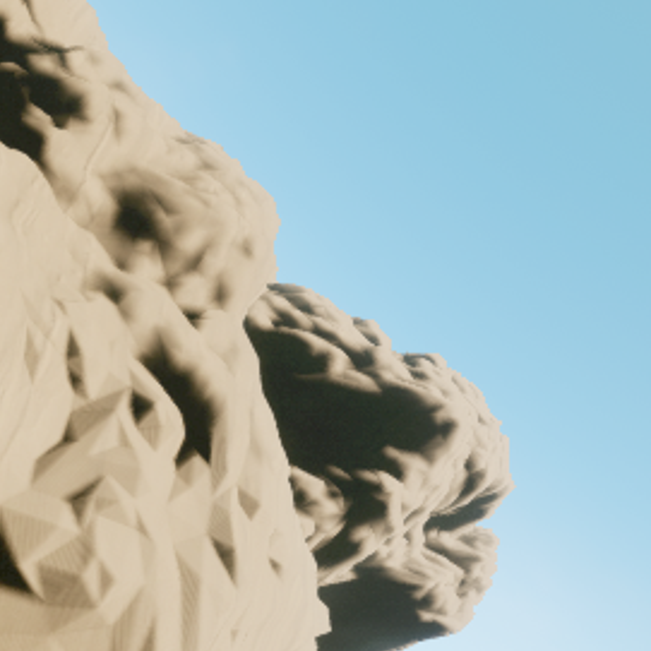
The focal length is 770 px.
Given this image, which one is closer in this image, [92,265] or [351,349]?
[92,265]

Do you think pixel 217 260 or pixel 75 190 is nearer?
pixel 75 190

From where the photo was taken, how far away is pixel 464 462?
4724 centimetres

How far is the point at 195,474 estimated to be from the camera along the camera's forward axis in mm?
18572

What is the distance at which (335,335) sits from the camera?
1651 inches

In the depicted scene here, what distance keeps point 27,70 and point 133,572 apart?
19843 millimetres

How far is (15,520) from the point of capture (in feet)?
45.7

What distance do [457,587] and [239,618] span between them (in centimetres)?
3500

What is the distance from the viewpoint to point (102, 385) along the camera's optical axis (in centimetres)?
1825

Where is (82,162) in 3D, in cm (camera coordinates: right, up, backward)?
(-805, 525, -2546)

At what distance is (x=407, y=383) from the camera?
42.1 meters

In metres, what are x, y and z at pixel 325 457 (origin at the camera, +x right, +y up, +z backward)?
(-0.09, -6.73, -38.05)

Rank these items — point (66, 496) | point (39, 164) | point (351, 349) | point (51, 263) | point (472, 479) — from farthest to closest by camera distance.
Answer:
point (472, 479)
point (351, 349)
point (39, 164)
point (51, 263)
point (66, 496)

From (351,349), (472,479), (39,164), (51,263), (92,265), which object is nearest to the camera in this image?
(51,263)

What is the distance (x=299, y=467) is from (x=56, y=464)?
22.4 metres

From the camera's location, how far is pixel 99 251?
2377cm

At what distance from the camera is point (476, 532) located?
56.7 m

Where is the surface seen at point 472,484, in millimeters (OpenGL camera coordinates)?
(8945, -10067, -48115)

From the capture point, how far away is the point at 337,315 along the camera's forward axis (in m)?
44.0

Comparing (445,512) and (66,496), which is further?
(445,512)

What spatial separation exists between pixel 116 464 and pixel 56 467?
58.5 inches

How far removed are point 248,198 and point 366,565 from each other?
78.8 feet

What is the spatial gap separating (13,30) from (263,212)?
1116cm
